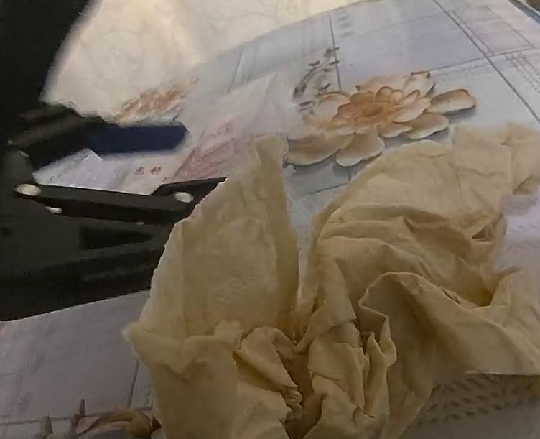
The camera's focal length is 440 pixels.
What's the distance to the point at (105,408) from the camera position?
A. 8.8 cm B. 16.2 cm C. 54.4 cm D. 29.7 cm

B. 16.2 cm

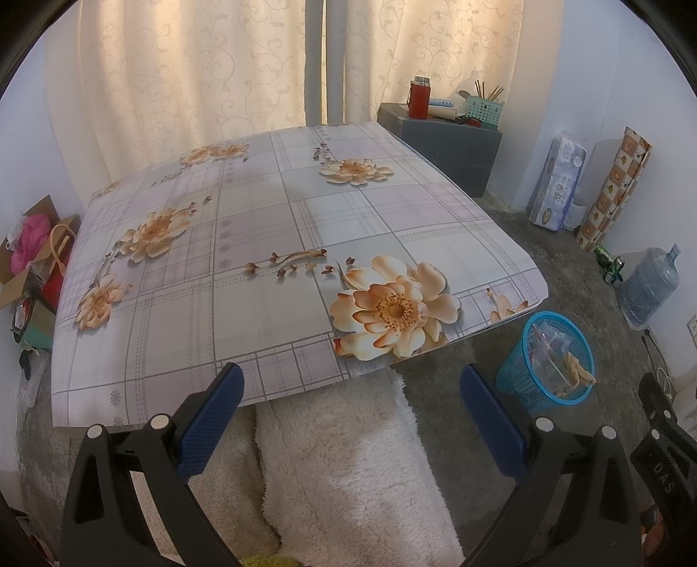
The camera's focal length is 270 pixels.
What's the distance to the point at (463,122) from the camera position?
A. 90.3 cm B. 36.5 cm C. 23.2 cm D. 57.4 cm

A. 90.3 cm

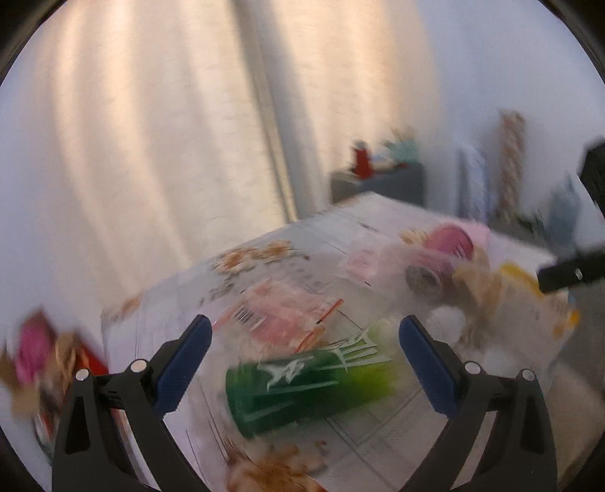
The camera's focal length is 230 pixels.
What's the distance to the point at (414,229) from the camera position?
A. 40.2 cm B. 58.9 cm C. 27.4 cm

A. 40.2 cm

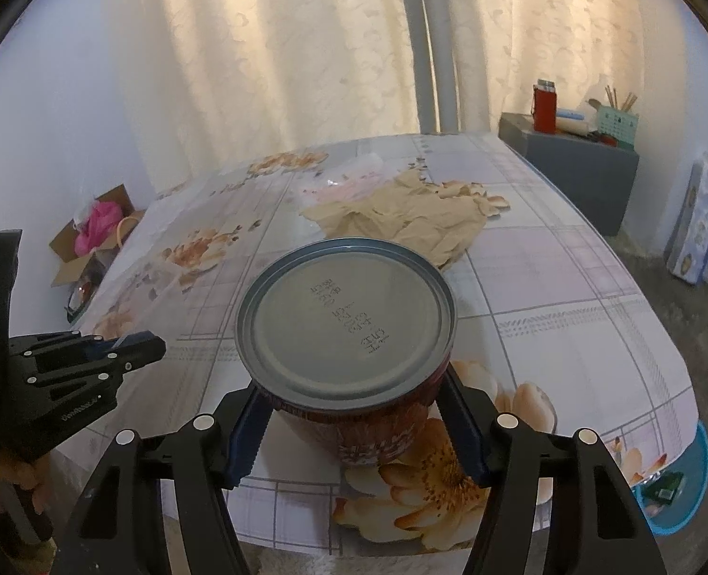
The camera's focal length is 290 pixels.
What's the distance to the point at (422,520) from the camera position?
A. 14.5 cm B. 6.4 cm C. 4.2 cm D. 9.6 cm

D. 9.6 cm

